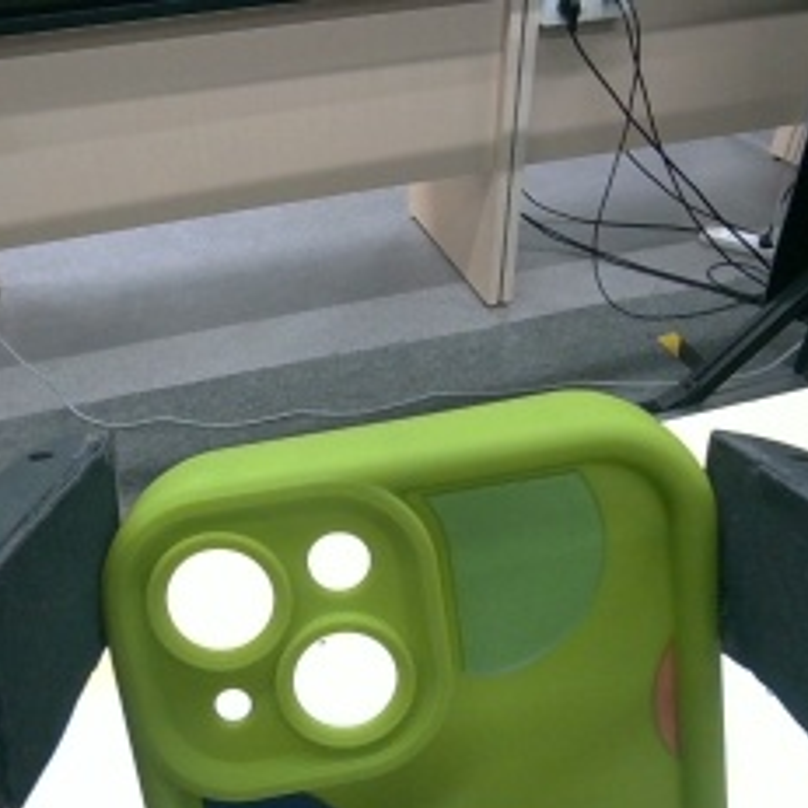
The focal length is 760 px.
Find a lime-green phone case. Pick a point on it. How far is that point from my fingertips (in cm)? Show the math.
Where the fingertips would meet: at (409, 470), depth ≈ 11.4 cm
Lime-green phone case: at (410, 592), depth ≈ 9.0 cm
Ahead = object depth - fingertip depth = 9.0 - 11.4 = -2.4 cm
Right of the fingertips ≈ -0.2 cm
Down from the fingertips ≈ 1.3 cm
Distance = √(ahead² + right² + down²) = √((-2.4)² + (-0.2)² + 1.3²) = 2.7 cm
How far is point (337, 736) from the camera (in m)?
0.092
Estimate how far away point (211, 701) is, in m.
0.093
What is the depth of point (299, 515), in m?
0.089
